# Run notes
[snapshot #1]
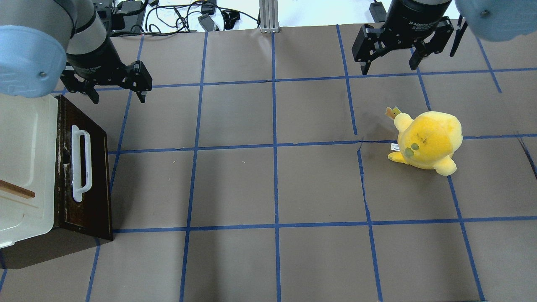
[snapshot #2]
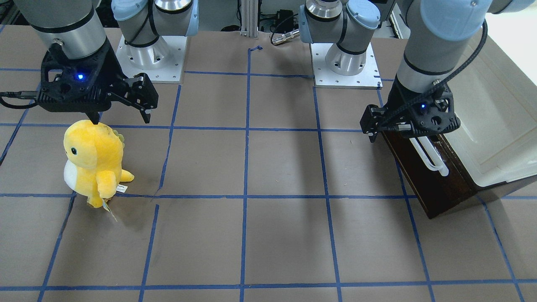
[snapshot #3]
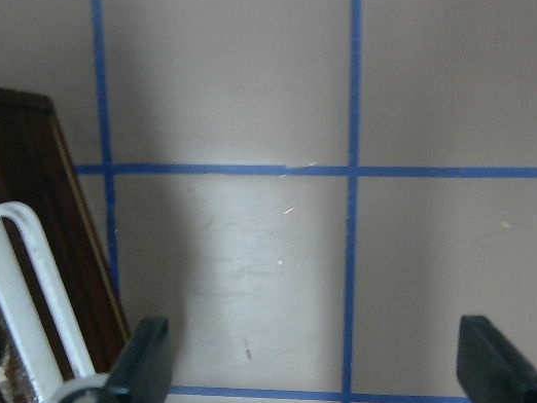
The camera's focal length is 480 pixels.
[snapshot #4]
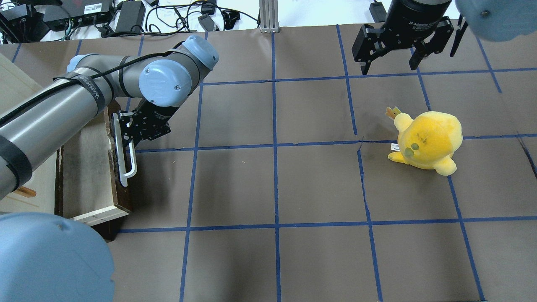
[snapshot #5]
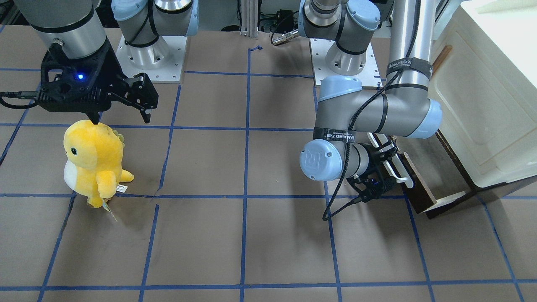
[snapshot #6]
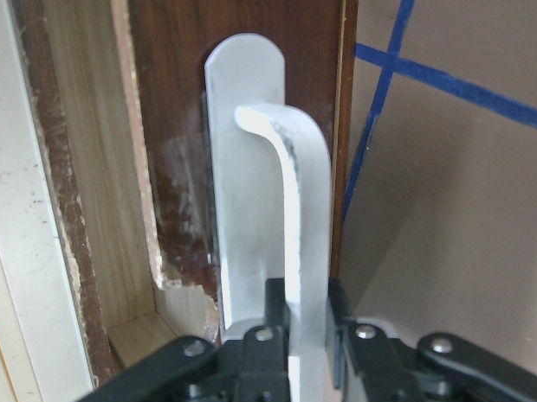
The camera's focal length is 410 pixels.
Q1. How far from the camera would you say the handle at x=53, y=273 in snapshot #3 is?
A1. 32.7 cm.

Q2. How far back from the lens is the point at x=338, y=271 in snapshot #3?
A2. 47.3 cm.

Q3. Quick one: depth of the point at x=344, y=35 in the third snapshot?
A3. 43.9 cm.

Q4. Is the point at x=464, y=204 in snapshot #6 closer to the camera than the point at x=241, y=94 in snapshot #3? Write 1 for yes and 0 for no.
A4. 1

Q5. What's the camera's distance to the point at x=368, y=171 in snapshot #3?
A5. 45.6 cm.

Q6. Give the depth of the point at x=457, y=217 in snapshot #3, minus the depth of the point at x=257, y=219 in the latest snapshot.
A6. 31.5 cm.

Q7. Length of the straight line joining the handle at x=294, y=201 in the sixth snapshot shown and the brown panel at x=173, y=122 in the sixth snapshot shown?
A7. 4.2 cm.

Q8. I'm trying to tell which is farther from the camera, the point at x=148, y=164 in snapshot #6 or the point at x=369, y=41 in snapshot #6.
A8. The point at x=369, y=41 in snapshot #6.

